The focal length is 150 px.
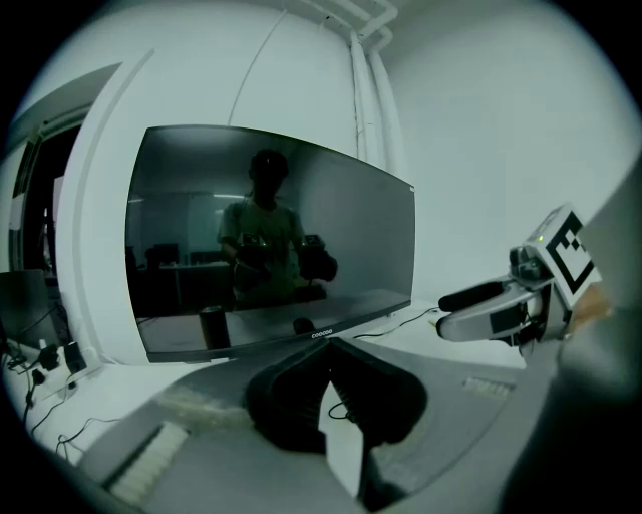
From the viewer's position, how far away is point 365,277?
1.024 feet

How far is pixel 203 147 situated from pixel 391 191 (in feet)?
1.262

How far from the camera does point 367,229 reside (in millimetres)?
304

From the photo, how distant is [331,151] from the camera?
249 millimetres

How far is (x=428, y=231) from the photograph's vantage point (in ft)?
2.278

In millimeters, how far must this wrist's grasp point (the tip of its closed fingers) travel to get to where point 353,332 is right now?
390

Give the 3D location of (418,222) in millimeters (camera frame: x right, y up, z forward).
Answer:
(512, 205, 737)

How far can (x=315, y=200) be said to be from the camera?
24.3 cm

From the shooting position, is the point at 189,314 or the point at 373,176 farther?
the point at 373,176

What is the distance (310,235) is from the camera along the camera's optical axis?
244mm

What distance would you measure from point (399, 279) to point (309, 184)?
31.9 centimetres

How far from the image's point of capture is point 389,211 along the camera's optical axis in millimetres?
336

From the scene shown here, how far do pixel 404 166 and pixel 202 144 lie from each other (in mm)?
789

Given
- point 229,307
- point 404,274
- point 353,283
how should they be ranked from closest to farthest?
point 229,307 → point 353,283 → point 404,274

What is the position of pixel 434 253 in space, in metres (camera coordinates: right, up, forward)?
(0.560, 0.033, 0.673)

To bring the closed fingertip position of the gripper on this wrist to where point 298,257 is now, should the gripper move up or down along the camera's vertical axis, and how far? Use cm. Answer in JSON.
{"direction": "up", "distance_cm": 5.7}

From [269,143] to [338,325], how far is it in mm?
349

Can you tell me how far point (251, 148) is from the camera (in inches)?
7.24

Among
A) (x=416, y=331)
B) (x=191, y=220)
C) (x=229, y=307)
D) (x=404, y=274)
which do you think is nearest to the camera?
(x=191, y=220)

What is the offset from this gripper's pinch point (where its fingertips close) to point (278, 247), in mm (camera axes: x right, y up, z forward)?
(-78, 72, 110)

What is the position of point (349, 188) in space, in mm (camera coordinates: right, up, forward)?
(48, 139, 275)

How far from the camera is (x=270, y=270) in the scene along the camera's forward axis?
21.7cm

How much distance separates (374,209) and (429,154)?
0.733 m

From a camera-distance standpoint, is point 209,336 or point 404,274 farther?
point 404,274

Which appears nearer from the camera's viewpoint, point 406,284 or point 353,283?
point 353,283

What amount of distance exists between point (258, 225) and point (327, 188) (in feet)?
0.444

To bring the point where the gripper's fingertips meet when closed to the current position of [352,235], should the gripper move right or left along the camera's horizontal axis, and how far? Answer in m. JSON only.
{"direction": "right", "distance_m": 0.045}
